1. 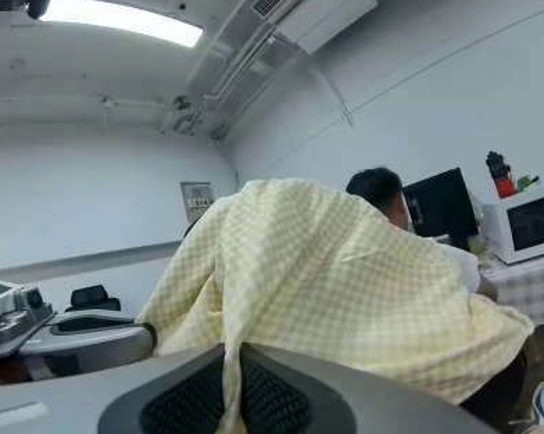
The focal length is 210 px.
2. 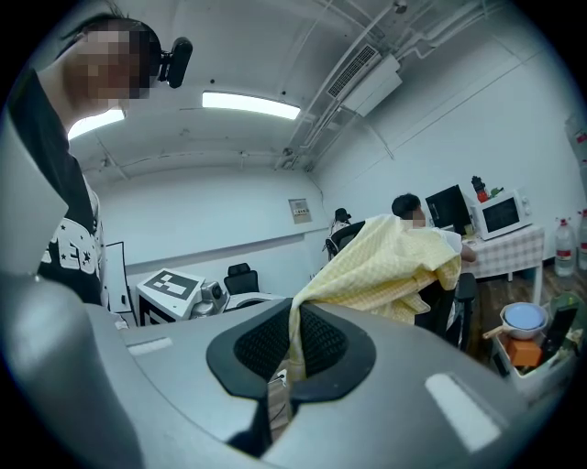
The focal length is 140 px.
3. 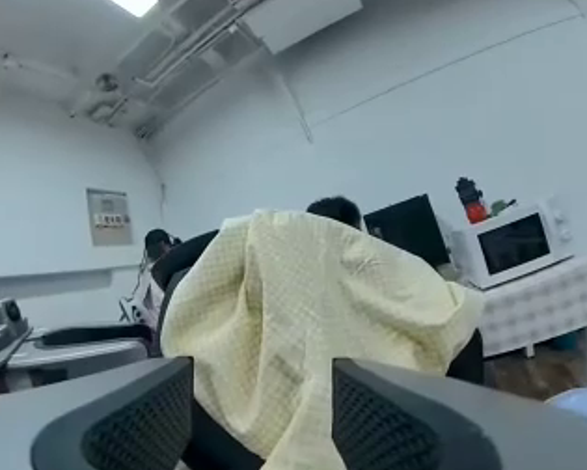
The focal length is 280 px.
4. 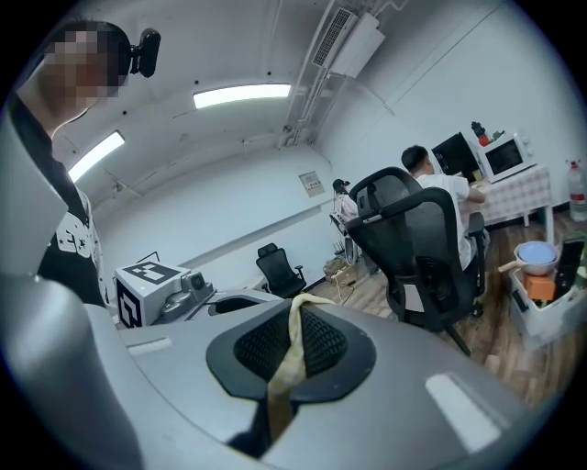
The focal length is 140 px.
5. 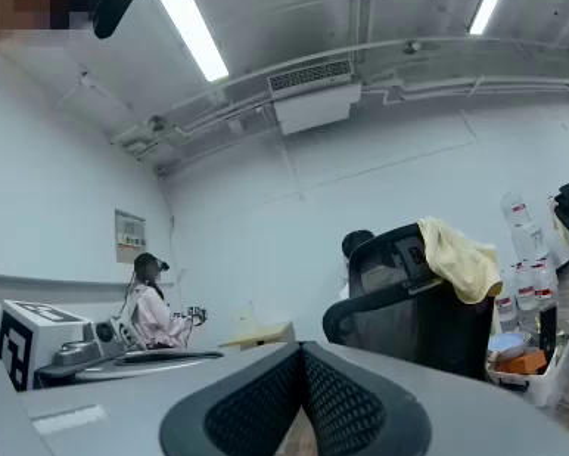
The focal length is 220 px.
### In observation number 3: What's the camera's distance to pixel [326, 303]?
Roughly 0.23 m from the viewpoint.

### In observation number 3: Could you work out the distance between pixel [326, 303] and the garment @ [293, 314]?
I'd say 0.03 m.

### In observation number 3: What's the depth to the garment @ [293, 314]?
0.22 m from the camera.

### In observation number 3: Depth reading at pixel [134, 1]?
I'd say 1.26 m.

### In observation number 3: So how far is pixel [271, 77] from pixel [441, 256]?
Looks like 2.10 m.

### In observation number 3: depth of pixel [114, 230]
Somewhere near 2.36 m.

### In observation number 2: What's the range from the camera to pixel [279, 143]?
2.58 m from the camera.

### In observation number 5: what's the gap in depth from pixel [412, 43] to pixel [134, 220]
By about 0.69 m.

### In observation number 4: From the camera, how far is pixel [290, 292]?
Maybe 1.99 m.

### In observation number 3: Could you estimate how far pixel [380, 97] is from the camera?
2.09 m.

